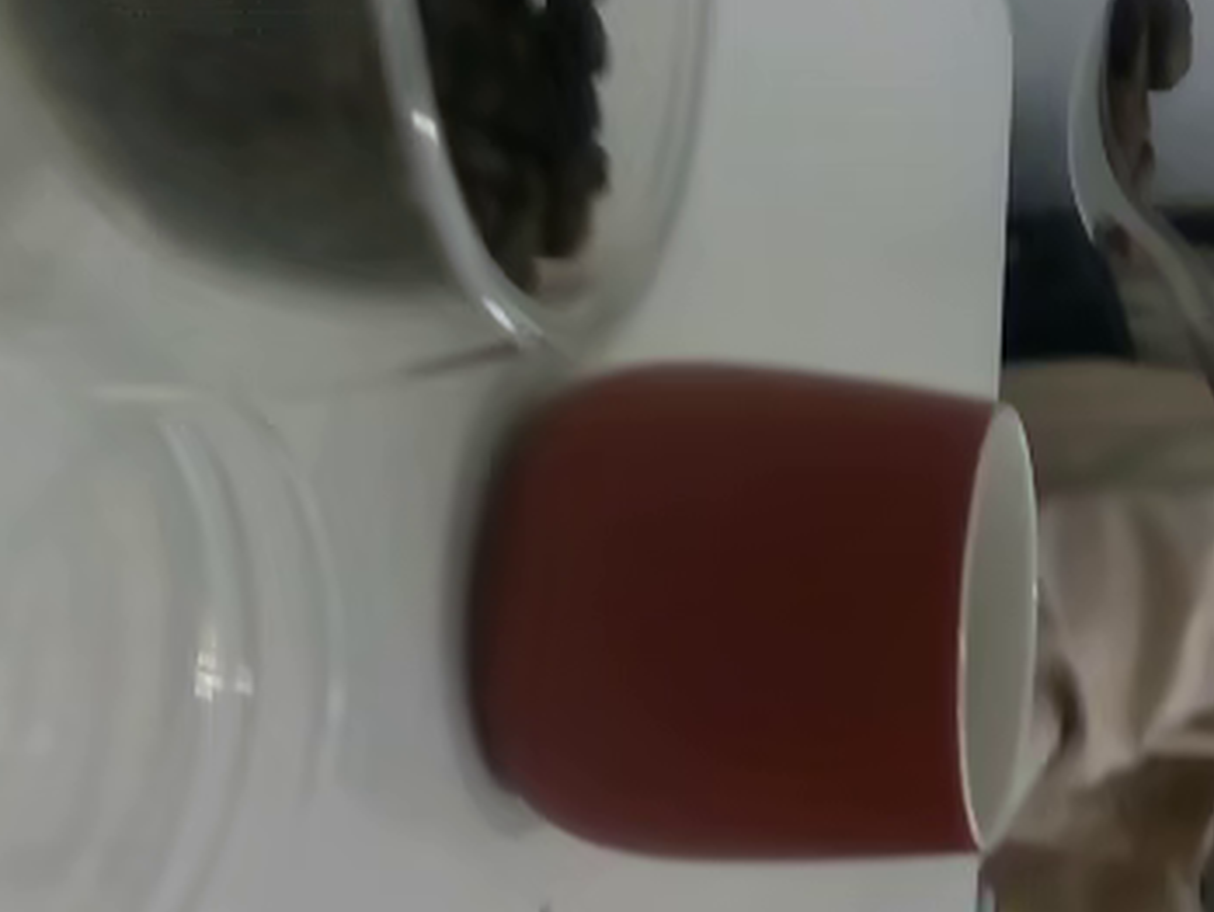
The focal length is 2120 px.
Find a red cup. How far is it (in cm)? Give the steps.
Pixel: (753, 607)
Endpoints: (738, 857), (772, 374)
Size in the image = √((772 − 738)² + (857 − 374)²) = 484 px
True size ≈ 8.5 cm
Depth = focal length × true size ÷ size in the image = 2120 × 8.5 ÷ 484 = 37.2 cm
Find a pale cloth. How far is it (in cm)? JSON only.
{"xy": [1163, 694], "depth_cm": 111.0}
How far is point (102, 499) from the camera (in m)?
0.267
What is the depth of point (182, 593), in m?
0.286
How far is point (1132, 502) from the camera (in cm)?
112.7
